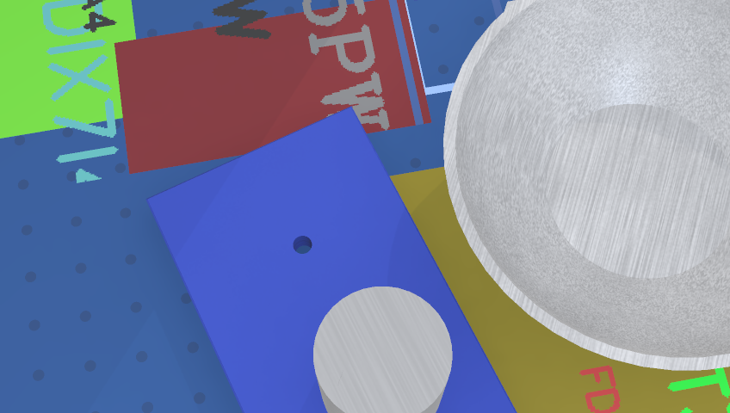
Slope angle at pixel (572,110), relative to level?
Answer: 36 deg.
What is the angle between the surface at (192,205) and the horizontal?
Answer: 0 deg.
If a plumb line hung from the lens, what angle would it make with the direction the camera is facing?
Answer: 20 deg.
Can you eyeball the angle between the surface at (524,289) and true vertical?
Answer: 32 deg.
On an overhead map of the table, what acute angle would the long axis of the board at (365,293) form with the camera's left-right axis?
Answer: 64 deg.
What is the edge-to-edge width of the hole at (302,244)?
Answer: 0.005 m.
